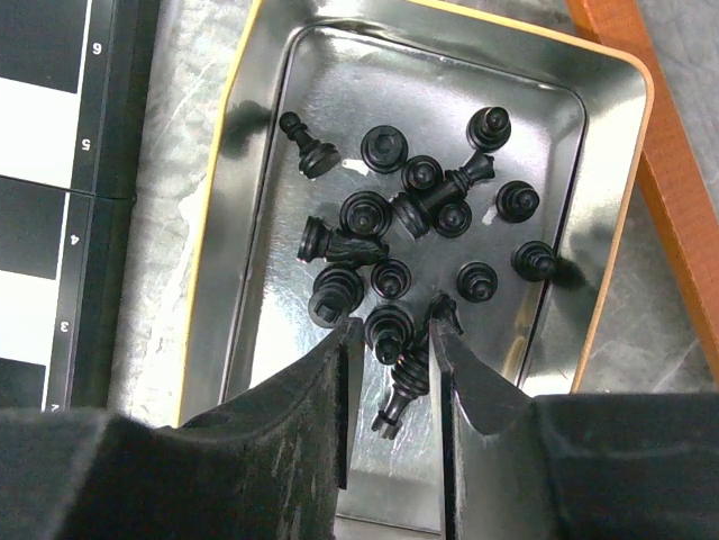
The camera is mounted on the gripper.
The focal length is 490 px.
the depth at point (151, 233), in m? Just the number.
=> 0.196
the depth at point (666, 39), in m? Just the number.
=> 0.172
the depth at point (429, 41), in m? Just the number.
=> 0.168
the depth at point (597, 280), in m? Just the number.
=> 0.143
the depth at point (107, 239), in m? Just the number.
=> 0.185
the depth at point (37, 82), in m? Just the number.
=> 0.174
